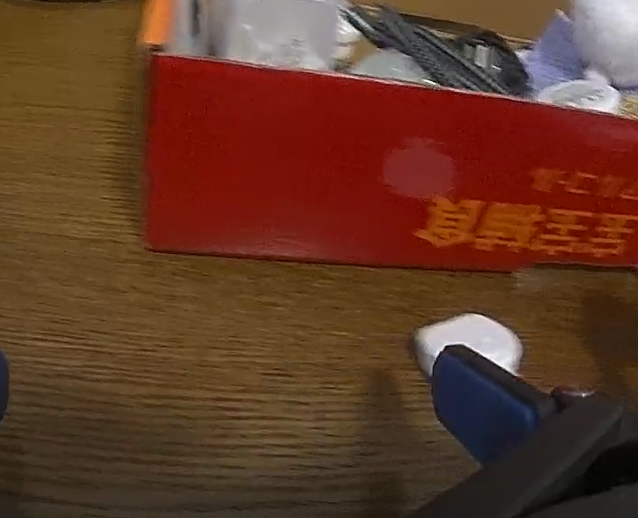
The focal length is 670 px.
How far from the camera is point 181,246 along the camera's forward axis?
209 mm

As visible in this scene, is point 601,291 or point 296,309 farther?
point 601,291

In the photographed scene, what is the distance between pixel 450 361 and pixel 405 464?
47 millimetres

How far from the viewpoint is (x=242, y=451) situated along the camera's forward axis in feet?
0.543

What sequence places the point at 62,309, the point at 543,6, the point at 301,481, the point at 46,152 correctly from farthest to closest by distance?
the point at 543,6, the point at 46,152, the point at 62,309, the point at 301,481

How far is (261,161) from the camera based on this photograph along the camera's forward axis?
187mm

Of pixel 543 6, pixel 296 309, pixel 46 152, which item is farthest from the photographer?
pixel 543 6

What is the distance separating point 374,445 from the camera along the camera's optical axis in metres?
0.175

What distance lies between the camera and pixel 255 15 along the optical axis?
0.774ft

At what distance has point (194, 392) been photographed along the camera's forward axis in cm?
17.6

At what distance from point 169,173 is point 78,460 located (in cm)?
8.5

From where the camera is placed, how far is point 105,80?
0.286 meters

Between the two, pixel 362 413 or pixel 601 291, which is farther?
pixel 601 291

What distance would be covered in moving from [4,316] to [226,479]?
0.080 metres

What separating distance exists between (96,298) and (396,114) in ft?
0.338

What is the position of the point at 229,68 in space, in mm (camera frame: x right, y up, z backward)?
(-22, 49, -164)

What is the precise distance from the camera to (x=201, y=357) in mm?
185

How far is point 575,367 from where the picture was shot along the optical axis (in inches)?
8.25

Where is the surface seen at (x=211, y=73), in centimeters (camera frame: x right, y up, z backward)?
(-2.7, 4.8, -16.5)

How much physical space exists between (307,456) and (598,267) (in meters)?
0.148

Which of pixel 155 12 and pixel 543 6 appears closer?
pixel 155 12

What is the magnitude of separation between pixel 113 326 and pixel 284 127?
0.075 m

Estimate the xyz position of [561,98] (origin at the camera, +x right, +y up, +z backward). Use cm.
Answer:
(11.0, 6.8, -27.7)
